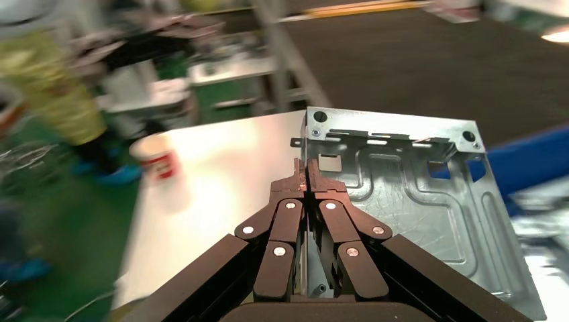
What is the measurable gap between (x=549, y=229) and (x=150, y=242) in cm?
60.0

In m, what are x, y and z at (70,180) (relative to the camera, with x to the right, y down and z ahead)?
(-1.331, 0.097, 1.785)

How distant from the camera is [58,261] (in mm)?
1384

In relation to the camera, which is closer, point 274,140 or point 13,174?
point 274,140

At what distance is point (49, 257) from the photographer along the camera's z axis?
1.402 metres

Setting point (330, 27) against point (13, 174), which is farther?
point (13, 174)

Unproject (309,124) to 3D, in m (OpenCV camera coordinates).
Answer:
(0.013, -0.022, 0.164)

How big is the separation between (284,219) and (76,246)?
1.742 m

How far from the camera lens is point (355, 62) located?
65.0cm

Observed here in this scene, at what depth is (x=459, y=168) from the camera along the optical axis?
17.2 centimetres

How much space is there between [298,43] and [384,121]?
0.659 m

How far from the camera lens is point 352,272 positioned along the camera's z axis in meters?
0.079

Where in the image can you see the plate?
(410, 202)

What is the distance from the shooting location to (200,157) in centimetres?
75.5

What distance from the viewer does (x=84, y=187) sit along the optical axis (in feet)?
5.694

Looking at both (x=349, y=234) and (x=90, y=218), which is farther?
(x=90, y=218)

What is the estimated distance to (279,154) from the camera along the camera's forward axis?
0.754 metres

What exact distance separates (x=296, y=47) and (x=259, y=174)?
0.334 m
